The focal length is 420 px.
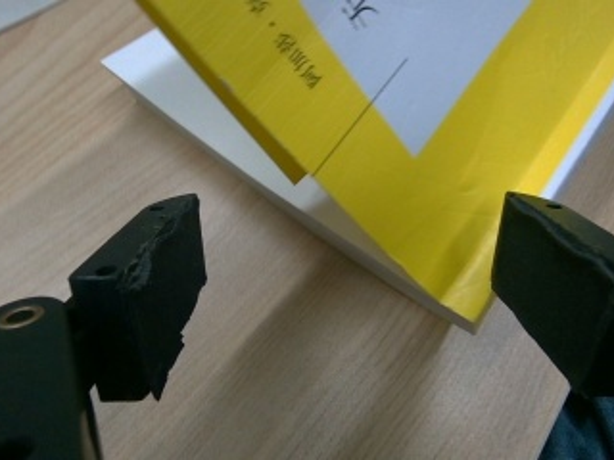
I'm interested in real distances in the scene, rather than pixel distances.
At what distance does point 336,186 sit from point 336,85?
21 millimetres

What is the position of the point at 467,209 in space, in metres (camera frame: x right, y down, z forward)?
(0.043, -0.005, 0.111)

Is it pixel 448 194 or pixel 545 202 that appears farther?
pixel 448 194

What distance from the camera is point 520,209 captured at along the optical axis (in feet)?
0.276

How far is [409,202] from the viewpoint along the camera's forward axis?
10.1 cm

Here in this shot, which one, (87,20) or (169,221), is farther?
(87,20)

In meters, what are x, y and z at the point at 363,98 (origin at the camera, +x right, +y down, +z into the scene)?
(0.012, -0.029, 0.091)

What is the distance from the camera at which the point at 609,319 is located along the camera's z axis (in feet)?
0.210

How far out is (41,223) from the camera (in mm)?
136

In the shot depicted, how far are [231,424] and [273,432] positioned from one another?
1.1cm

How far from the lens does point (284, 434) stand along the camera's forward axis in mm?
109

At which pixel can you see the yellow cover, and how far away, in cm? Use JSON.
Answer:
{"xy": [415, 144], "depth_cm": 10.0}

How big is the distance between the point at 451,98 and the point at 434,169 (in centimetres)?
1.9

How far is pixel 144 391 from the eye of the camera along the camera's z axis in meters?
0.071

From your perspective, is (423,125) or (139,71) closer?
(423,125)

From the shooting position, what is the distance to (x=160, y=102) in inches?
6.09

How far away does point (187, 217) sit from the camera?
87 mm
